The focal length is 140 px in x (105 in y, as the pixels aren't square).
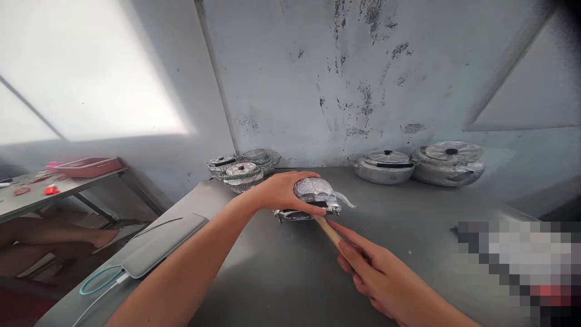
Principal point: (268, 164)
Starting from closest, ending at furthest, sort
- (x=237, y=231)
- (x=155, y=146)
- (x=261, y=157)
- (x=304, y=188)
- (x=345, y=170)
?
(x=237, y=231), (x=304, y=188), (x=261, y=157), (x=345, y=170), (x=155, y=146)

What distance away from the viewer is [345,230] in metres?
0.240

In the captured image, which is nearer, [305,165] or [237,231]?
[237,231]

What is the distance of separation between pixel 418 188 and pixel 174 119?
0.964 meters

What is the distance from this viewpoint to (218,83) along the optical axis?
51.1 centimetres

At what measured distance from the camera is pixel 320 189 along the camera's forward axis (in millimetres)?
284

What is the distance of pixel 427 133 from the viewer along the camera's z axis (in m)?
0.500

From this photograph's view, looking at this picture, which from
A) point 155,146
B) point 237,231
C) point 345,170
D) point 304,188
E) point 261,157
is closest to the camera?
point 237,231

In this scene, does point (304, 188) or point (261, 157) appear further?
point (261, 157)

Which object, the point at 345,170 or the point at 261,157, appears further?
the point at 345,170

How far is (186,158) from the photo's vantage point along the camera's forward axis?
2.711 ft

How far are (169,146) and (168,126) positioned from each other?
0.545 ft

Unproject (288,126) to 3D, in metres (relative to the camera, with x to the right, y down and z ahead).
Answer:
(0.083, -0.204, 0.576)

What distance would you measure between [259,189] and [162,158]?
2.981 feet

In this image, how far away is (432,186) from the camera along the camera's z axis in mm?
407

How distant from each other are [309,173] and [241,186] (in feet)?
0.754

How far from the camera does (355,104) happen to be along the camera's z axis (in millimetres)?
484

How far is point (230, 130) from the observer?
0.640 m

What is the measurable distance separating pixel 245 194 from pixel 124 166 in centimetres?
122.4

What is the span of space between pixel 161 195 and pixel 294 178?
1.391 m

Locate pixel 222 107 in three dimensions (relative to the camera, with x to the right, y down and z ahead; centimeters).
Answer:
(-17.8, -29.6, 55.0)

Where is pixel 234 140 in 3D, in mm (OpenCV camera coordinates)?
(-163, -150, 676)

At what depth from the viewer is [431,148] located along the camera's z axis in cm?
43.1
